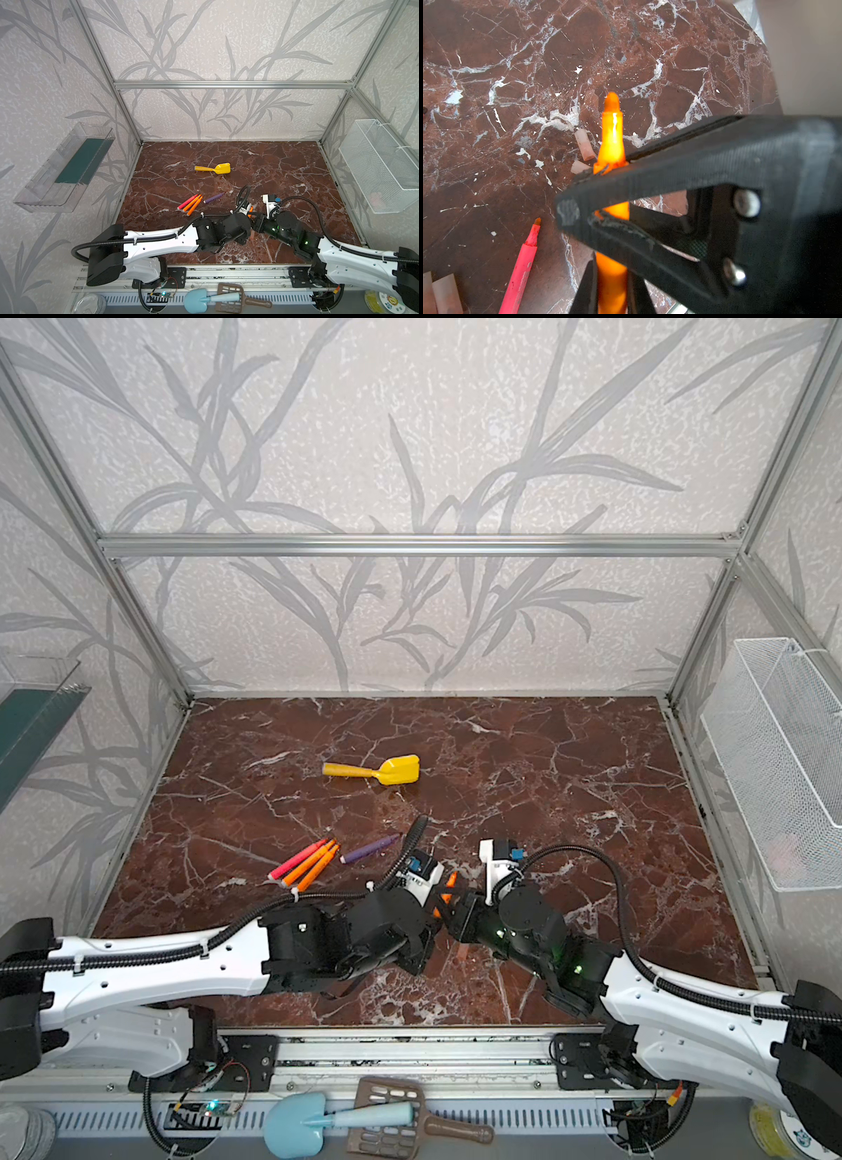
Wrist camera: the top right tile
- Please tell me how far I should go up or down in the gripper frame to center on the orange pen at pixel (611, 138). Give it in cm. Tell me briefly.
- Offset is 6.1 centimeters up.
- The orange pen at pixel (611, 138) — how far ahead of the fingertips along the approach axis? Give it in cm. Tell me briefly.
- 1.4 centimeters ahead.
